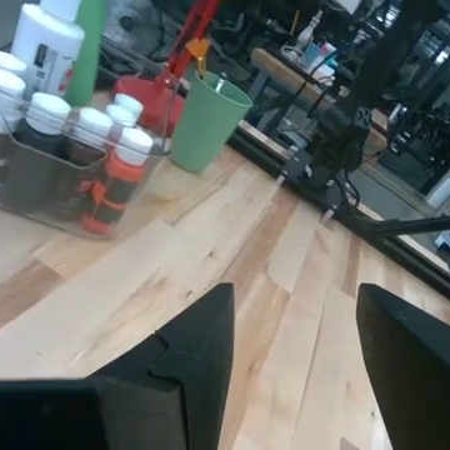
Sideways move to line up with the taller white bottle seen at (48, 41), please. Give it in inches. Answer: left 7.4 inches
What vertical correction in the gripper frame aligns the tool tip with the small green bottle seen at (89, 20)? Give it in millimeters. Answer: up 111 millimeters
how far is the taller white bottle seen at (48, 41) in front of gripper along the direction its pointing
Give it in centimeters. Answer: 25.8 centimeters
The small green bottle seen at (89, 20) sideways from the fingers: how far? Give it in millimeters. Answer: left 179 millimeters
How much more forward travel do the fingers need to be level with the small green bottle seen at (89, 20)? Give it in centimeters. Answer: 32.3 centimeters
